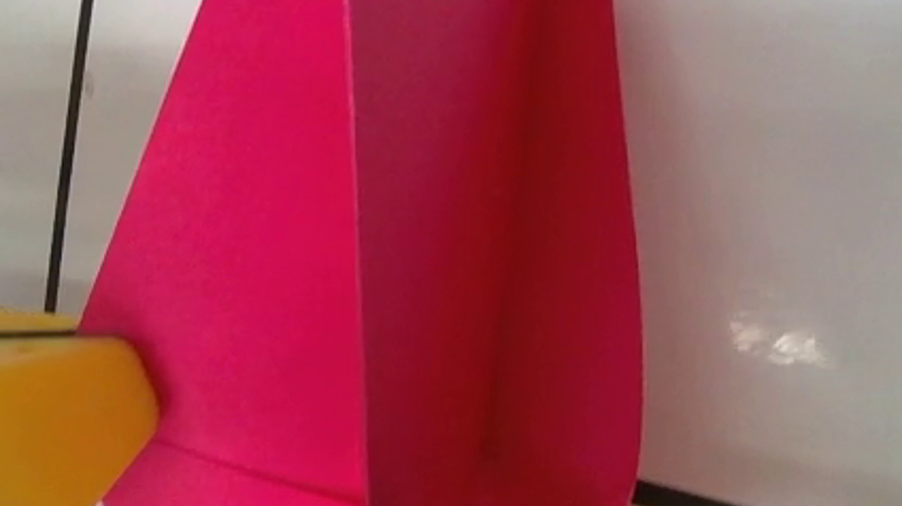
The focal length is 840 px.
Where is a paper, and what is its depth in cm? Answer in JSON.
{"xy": [447, 128], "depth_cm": 10.4}
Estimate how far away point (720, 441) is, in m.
0.117
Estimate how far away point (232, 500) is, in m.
0.133
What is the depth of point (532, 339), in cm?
12.3
